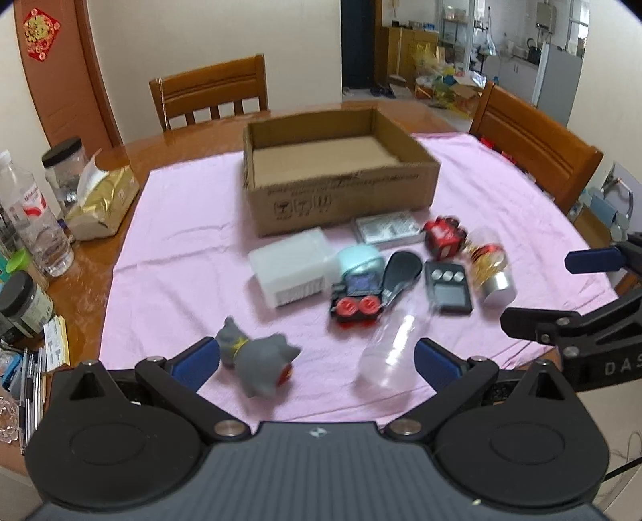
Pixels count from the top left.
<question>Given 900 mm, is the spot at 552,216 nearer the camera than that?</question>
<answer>Yes</answer>
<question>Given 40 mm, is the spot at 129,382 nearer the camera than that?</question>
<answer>No</answer>
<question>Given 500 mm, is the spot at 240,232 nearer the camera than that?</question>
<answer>Yes</answer>
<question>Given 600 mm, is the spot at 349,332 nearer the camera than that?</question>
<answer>Yes</answer>
